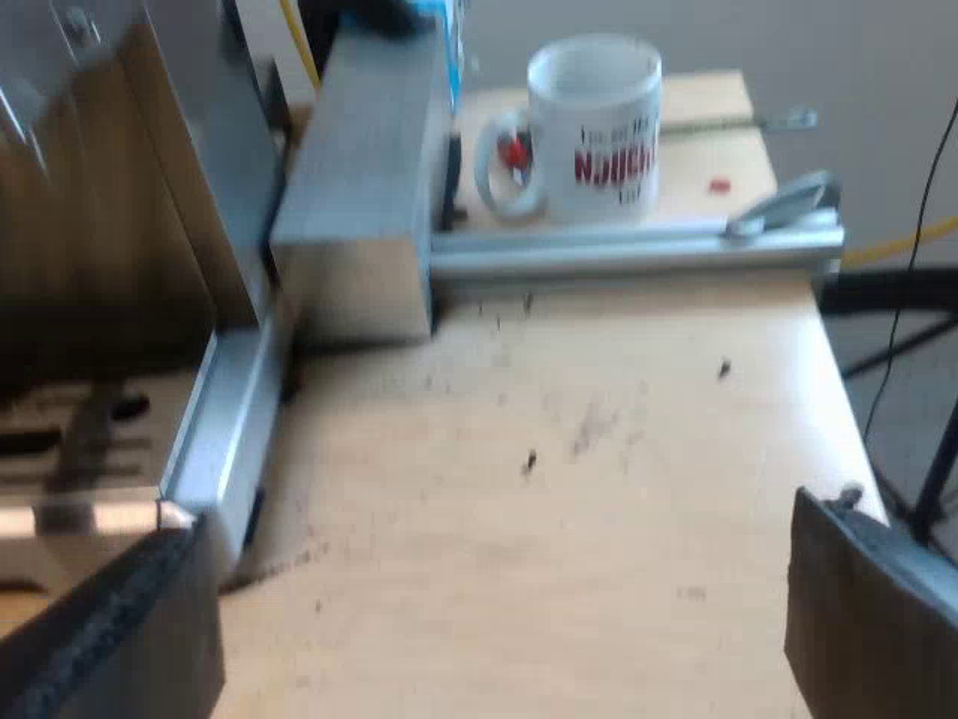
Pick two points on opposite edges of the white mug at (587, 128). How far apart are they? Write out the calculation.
Real size ≈ 10.4 cm
Edge pixels: (486, 125), (657, 131)
Size in pixels = sqrt((657 - 486)^2 + (131 - 125)^2) = 171 px
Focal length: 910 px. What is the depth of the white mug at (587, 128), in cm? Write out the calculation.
Depth = focal length * real size / size in pixels = 910 * 10.4 / 171 = 55.3 cm
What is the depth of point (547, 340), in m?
0.519
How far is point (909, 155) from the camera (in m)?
1.305
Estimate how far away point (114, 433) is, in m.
0.422
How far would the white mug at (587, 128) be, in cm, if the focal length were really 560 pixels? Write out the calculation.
Depth = focal length * real size / size in pixels = 560 * 10.4 / 171 = 34.1 cm
